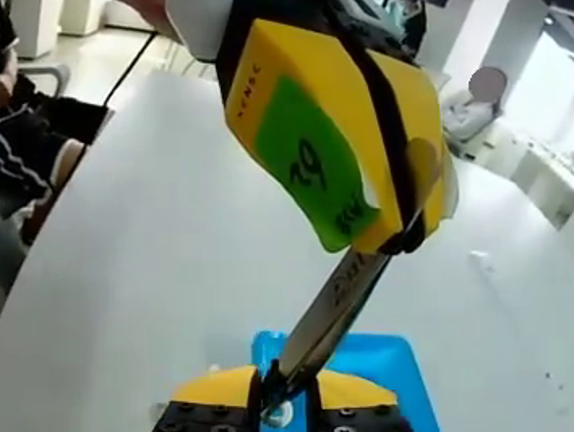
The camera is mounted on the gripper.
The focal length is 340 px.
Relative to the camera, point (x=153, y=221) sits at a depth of 0.3 metres.
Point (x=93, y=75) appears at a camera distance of 2.3 metres.
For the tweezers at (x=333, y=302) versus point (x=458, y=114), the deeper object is point (x=458, y=114).
